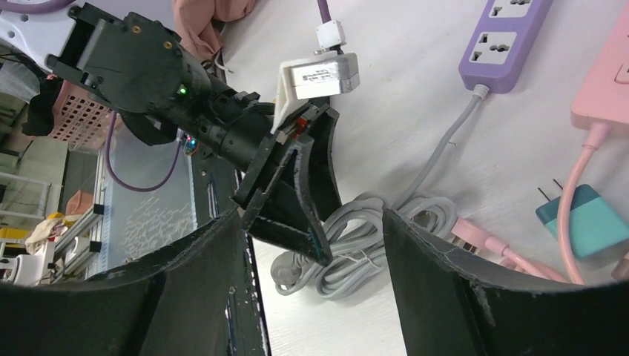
Which direction, left or right, do you sweep the plug at pixel (599, 229) to get it closer to the gripper, as the camera sees it?
Answer:
Left.
If you reflected this image in a mirror held along its bottom edge, would the reflection show the purple power strip at pixel (486, 70) to the right or left of the plug at pixel (599, 229)?
Answer:
Left.
If a banner gradually covered the image from the bottom up, which of the purple power strip at pixel (486, 70) or the plug at pixel (599, 229) would be hidden first?
Answer:
The plug.
